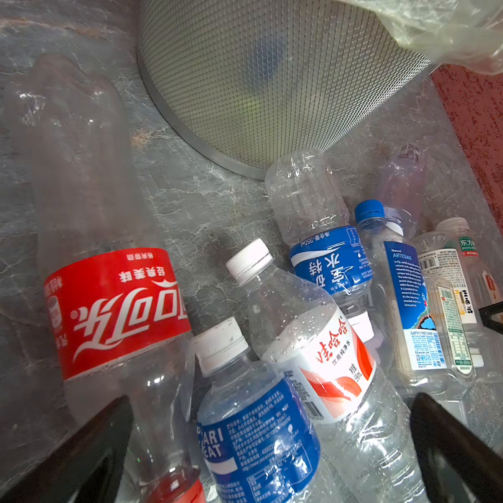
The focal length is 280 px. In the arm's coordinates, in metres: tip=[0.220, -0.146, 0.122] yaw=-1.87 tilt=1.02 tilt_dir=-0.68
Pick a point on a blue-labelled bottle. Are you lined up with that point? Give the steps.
Blue-labelled bottle: pixel (261, 449)
Where the gripper would land, going straight down: (195, 406)
Gap right in the picture ≈ 0.028 m
Gap up in the picture ≈ -0.017 m
Picture right, in the arm's axes = (cos(yaw), sin(yaw)) = (cos(-1.87), sin(-1.87)) = (-0.295, -0.956)
Picture up, in the arm's axes = (-sin(yaw), cos(yaw)) = (0.956, -0.295)
Move = gap right · picture right + gap up · picture up = 0.028 · (-0.295, -0.956) + (-0.017) · (0.956, -0.295) = (-0.025, -0.022) m
Target = tip + move = (0.220, -0.146) + (-0.025, -0.022) = (0.195, -0.168) m
Distance to move = √((-0.025)² + (-0.022)²) = 0.033 m
Lined up (within 0.02 m)? 0.033 ≥ 0.02, so no
